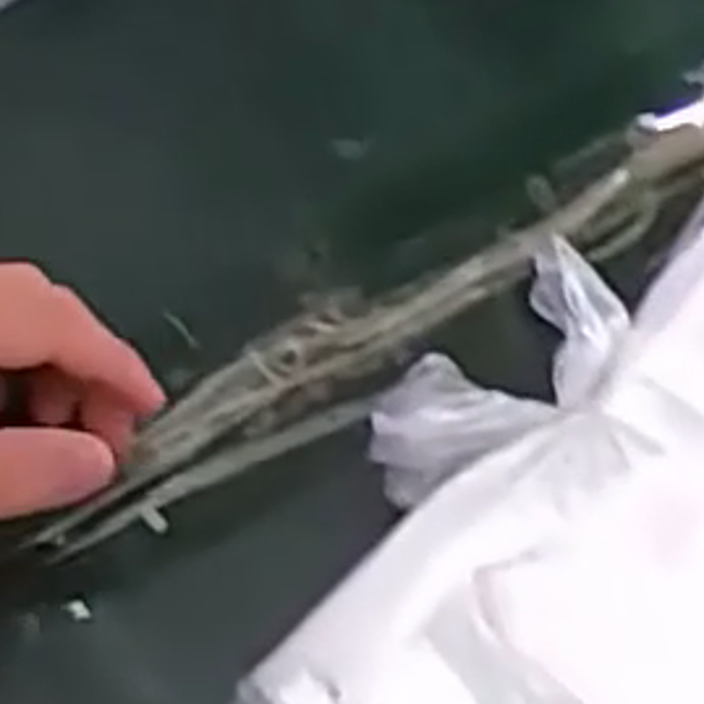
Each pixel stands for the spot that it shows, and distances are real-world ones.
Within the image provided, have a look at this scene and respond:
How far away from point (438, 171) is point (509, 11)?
8.0 cm

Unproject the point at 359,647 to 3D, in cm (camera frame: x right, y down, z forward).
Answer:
(0.2, 7.3, 41.8)

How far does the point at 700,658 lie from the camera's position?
1.346 ft

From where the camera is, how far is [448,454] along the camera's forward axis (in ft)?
1.50

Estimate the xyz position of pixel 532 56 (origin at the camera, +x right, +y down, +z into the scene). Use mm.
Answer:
(66, -107, 590)

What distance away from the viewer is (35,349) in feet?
1.47

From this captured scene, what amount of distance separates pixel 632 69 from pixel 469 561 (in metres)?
0.24

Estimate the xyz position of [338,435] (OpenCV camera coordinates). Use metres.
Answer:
(-0.004, 0.025, 0.502)

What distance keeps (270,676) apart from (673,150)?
0.812 feet

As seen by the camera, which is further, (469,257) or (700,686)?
(469,257)

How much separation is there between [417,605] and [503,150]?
0.20 m

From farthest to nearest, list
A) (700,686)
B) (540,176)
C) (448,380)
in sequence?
1. (540,176)
2. (448,380)
3. (700,686)

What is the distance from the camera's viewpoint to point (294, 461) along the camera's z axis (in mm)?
500

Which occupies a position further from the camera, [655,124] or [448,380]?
[655,124]

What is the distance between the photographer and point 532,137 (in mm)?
571

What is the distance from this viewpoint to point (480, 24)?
0.60 meters

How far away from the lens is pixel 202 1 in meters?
0.61

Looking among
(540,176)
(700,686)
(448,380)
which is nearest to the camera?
(700,686)

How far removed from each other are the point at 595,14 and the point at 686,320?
17.8 cm

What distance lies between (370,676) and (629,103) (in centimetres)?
25.2

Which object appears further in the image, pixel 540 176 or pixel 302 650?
pixel 540 176

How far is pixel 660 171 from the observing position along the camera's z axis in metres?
0.56

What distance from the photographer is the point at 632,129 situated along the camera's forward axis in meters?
0.57
